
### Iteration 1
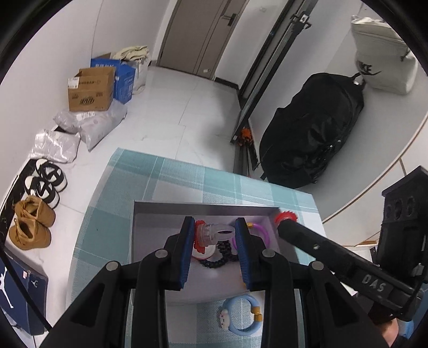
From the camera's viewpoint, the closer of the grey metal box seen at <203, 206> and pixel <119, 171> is the grey metal box seen at <203, 206>.
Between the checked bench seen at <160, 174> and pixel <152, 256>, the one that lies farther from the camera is the checked bench seen at <160, 174>.

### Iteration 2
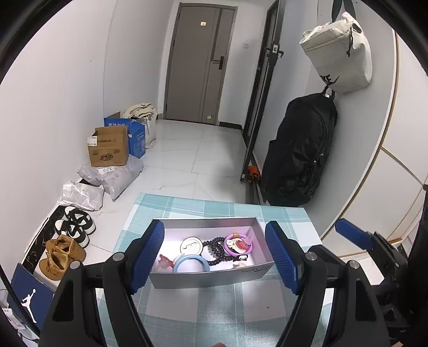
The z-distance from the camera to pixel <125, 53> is 941 millimeters.
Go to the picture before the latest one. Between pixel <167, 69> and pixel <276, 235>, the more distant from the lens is pixel <167, 69>.
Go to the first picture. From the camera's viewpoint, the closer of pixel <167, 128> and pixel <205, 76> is pixel <167, 128>.
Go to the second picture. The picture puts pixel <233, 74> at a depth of 1992 millimeters.
